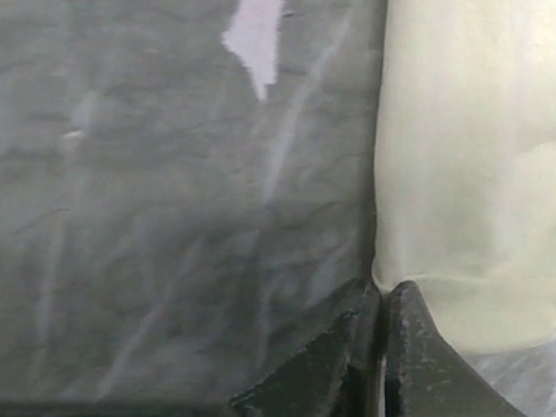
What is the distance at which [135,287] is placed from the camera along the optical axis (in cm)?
13.2

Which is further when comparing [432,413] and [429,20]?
[429,20]

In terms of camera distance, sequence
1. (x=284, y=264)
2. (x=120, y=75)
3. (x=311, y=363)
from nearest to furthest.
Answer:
1. (x=311, y=363)
2. (x=120, y=75)
3. (x=284, y=264)

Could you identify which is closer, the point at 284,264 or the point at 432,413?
the point at 432,413

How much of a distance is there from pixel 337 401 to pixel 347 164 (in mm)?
71

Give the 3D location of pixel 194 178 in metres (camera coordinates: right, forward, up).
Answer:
(-0.015, 0.130, 0.006)

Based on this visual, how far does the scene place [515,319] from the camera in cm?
15.8

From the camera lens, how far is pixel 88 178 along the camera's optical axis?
0.124 meters

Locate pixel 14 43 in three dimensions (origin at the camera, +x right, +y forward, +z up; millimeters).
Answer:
(-41, 114, 26)

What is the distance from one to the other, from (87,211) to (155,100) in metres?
0.023

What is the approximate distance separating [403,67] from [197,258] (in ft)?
0.188

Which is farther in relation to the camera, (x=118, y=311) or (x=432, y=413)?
(x=118, y=311)

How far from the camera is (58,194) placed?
123mm

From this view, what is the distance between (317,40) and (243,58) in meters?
0.016

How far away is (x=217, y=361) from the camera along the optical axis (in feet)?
0.467

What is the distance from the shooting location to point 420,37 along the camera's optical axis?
134mm

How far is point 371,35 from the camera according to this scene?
0.135m

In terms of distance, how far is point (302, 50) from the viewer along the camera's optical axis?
13.1cm

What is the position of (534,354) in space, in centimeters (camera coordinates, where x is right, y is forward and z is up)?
(7.4, 18.0, -4.2)

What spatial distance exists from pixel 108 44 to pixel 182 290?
0.048m

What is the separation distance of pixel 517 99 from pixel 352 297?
6.0 cm

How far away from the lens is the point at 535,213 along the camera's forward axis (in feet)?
0.506

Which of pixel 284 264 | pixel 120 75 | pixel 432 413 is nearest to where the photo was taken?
pixel 432 413
